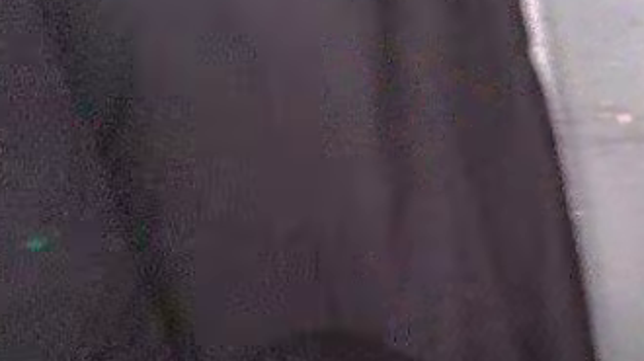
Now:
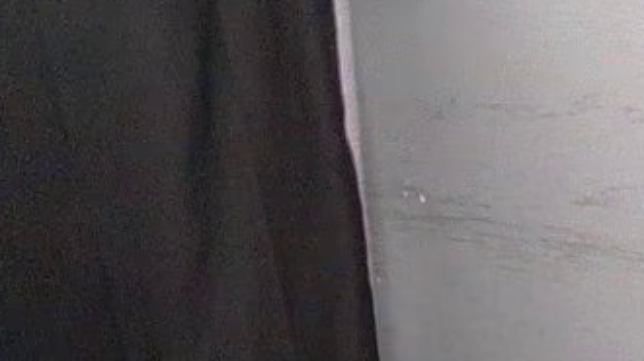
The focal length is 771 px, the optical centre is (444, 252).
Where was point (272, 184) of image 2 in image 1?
[463, 121]
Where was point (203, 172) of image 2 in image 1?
[394, 116]
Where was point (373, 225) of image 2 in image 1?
[571, 153]
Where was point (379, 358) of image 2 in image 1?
[588, 293]
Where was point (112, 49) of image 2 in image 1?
[294, 1]
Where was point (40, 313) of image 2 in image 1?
[255, 270]
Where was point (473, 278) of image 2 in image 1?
out of view
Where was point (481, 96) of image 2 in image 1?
out of view
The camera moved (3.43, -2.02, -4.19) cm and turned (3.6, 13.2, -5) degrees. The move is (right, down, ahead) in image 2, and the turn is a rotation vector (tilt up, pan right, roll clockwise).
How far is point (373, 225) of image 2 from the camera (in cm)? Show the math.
In image 1: (571, 153)
Lens distortion: small
Without the rotation = (571, 153) rotated by (-3.6, -13.2, 5) degrees = (398, 206)
Parallax in x = 398 - 373 = 25 px
Pixels from centre = 398 - 444 = -46 px
Depth = (focal length * move right - pixels from centre * move ahead) / parallax = (771 * 3.43 - (-46) * (-4.19)) / 25 = (2644.53 - 192.74) / 25 = 2451.79 / 25 = 98.1 cm
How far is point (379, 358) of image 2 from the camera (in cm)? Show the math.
In image 1: (588, 293)
Lens distortion: small
Without the rotation = (588, 293) rotated by (-3.6, -13.2, 5) degrees = (403, 346)
Parallax in x = 403 - 379 = 24 px
Pixels from centre = 403 - 444 = -41 px
Depth = (focal length * move right - pixels from centre * move ahead) / parallax = (771 * 3.43 - (-41) * (-4.19)) / 24 = (2644.53 - 171.79) / 24 = 2472.74 / 24 = 103.0 cm
